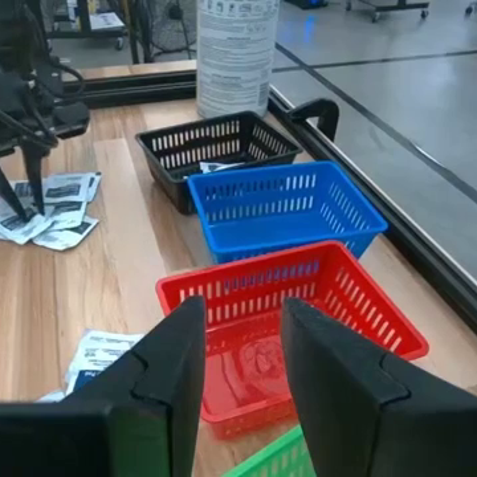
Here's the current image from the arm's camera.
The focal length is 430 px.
In this image, the red basket at 313,272 sits on the gripper's right.
In the pointing direction, the distance still to close between the jaws and the red basket at 313,272 is 22 centimetres.
